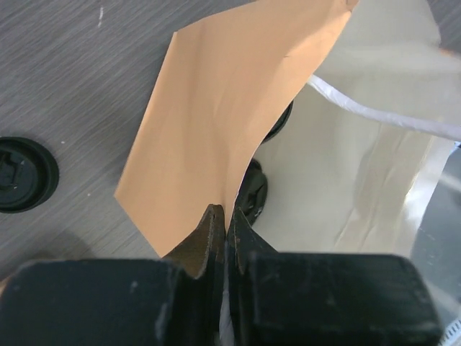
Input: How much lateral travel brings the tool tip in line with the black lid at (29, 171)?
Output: Something like 22.5 cm left.
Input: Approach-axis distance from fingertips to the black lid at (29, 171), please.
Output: Looks like 12.7 cm.
